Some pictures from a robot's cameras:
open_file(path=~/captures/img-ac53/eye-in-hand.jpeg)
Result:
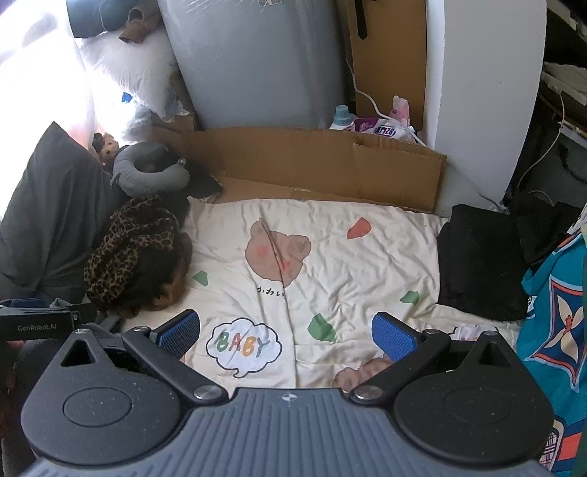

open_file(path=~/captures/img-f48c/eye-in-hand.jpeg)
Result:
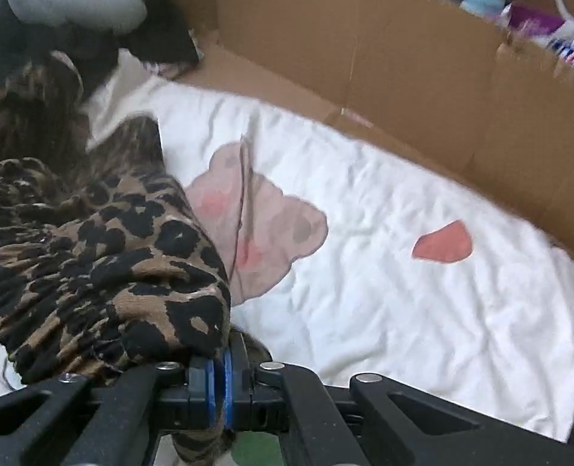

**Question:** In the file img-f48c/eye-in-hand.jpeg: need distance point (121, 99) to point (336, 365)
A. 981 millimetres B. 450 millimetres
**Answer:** B

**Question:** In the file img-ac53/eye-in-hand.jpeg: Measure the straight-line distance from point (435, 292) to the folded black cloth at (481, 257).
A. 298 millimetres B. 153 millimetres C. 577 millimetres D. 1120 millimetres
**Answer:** B

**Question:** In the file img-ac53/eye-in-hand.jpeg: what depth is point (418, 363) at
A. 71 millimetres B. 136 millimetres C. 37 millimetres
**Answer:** A

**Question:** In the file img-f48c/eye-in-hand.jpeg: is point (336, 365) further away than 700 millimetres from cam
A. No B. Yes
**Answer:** A

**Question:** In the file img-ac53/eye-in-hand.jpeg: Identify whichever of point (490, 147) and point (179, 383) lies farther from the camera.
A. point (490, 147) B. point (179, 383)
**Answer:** A

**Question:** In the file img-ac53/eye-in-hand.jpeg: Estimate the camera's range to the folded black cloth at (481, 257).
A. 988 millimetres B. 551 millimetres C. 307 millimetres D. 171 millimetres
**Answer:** B

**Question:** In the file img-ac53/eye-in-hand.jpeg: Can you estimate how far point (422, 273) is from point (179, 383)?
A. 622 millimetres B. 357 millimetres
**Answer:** A

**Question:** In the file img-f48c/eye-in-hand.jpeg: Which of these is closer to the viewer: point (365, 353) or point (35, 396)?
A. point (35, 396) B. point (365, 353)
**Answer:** A

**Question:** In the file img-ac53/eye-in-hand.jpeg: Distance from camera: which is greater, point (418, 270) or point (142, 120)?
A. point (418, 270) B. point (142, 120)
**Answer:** B

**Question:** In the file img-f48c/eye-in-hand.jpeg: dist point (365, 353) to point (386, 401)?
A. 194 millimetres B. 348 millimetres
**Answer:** B

